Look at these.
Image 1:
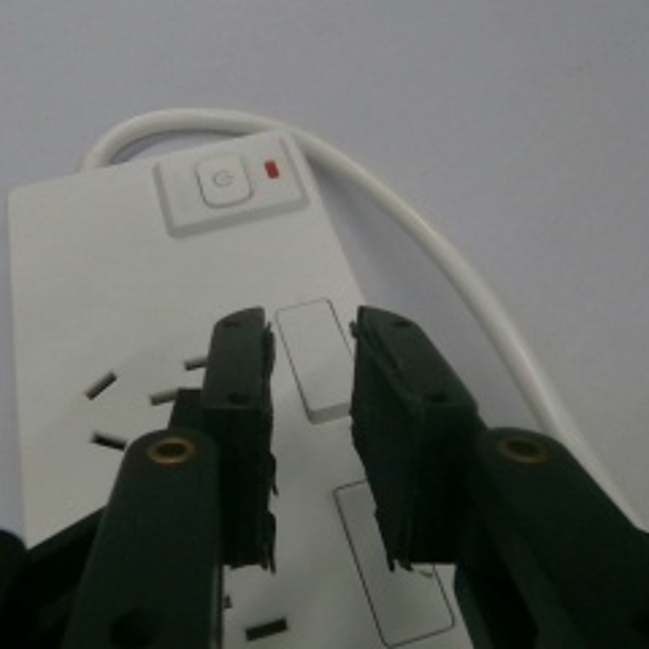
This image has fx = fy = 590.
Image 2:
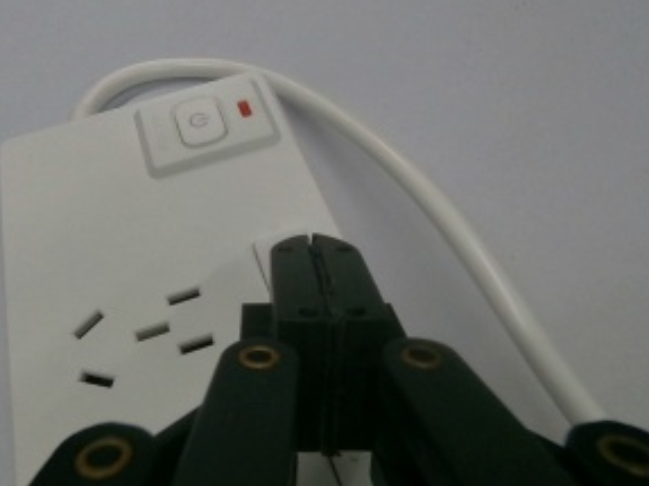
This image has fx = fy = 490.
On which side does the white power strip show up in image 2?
Left
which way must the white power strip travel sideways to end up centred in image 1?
Right
